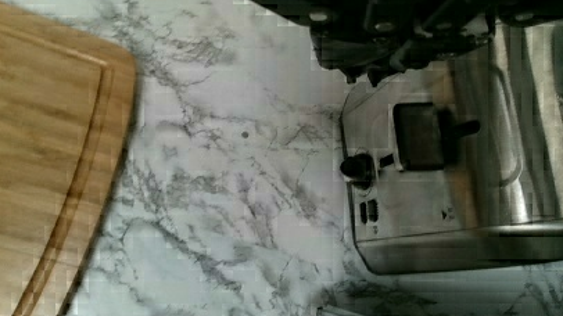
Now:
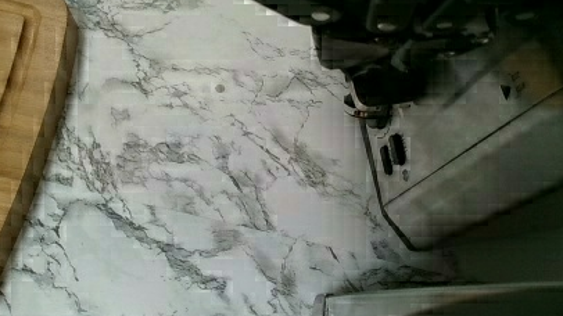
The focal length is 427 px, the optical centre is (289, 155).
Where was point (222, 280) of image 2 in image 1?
[239, 283]
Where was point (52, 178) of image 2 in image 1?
[117, 199]
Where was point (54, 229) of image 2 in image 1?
[120, 239]
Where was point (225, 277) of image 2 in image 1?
[241, 281]
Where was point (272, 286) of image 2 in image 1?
[273, 289]
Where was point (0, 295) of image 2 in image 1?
[80, 288]
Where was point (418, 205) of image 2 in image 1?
[381, 251]
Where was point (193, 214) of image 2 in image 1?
[221, 233]
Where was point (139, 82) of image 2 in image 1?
[185, 125]
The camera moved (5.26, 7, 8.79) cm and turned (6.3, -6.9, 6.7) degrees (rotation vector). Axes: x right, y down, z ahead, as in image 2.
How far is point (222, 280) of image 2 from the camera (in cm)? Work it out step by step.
In image 1: (239, 283)
Lens distortion: small
Corrected for the turn = (239, 283) rotated by (-6.3, 6.9, -6.7) degrees = (308, 337)
Disparity in x = 308 - 222 = 86 px
Pixels from centre = 308 - 289 = 19 px
Depth = (focal length * move right - pixels from centre * move ahead) / disparity = (427 * 5.26 - 19 * 8.79) / 86 = (2246.02 - 167.01) / 86 = 2079.01 / 86 = 24.2 cm
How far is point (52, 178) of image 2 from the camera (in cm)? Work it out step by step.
In image 1: (117, 199)
Lens distortion: small
Corrected for the turn = (117, 199) rotated by (-6.3, 6.9, -6.7) degrees = (180, 261)
Disparity in x = 180 - 52 = 128 px
Pixels from centre = 180 - 289 = -109 px
Depth = (focal length * move right - pixels from centre * move ahead) / disparity = (427 * 5.26 - (-109) * 8.79) / 128 = (2246.02 - (-958.11)) / 128 = 3204.13 / 128 = 25.0 cm
